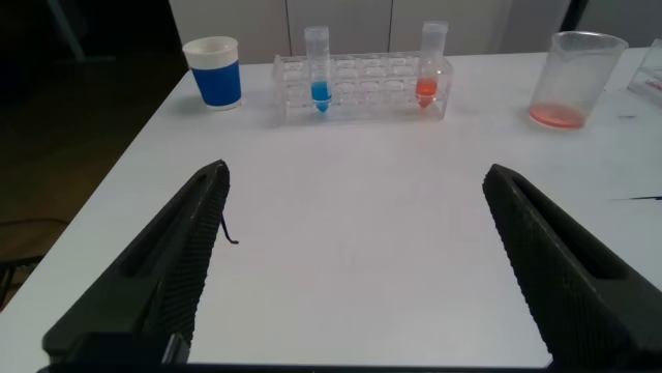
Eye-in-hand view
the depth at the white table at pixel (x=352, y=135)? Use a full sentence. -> The white table at pixel (x=352, y=135) appears at a camera distance of 17.7 inches.
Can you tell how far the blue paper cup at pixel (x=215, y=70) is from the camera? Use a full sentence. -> From where the picture was taken, the blue paper cup at pixel (x=215, y=70) is about 18.6 inches away.
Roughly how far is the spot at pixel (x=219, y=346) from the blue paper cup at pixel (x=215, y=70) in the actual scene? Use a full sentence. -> A straight line from the spot at pixel (x=219, y=346) to the blue paper cup at pixel (x=215, y=70) would be 14.5 inches long.
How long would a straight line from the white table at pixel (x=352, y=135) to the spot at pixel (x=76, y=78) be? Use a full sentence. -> The 3D distance between the white table at pixel (x=352, y=135) and the spot at pixel (x=76, y=78) comes to 115.4 inches.
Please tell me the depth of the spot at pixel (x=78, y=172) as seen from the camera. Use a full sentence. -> From the lens, the spot at pixel (x=78, y=172) is about 66.3 inches away.
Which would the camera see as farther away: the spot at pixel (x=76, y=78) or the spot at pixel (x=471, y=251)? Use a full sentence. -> For the spot at pixel (x=76, y=78) versus the spot at pixel (x=471, y=251), the deeper object is the spot at pixel (x=76, y=78).
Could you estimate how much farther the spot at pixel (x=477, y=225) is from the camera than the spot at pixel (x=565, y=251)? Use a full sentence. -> The depth of the spot at pixel (x=477, y=225) exceeds that of the spot at pixel (x=565, y=251) by 9.8 inches.
